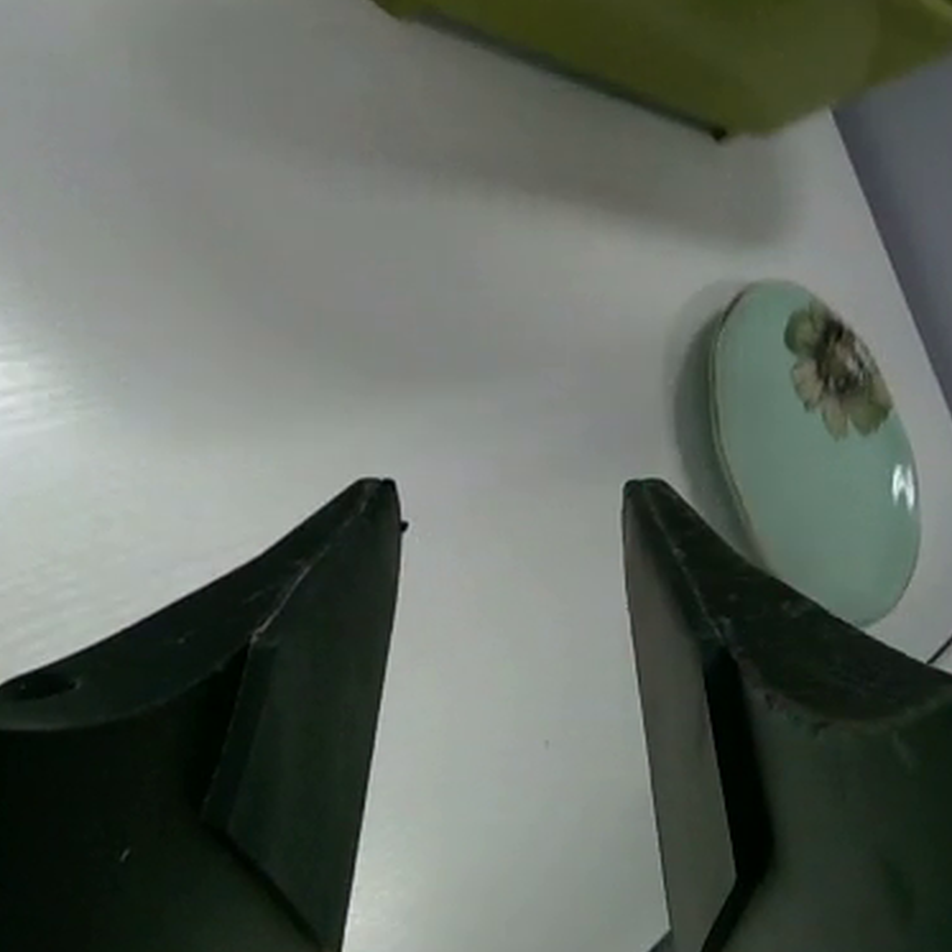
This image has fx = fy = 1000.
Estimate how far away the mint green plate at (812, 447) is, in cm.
55.5
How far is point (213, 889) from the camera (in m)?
0.07
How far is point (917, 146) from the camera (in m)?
0.74
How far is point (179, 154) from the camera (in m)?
0.36
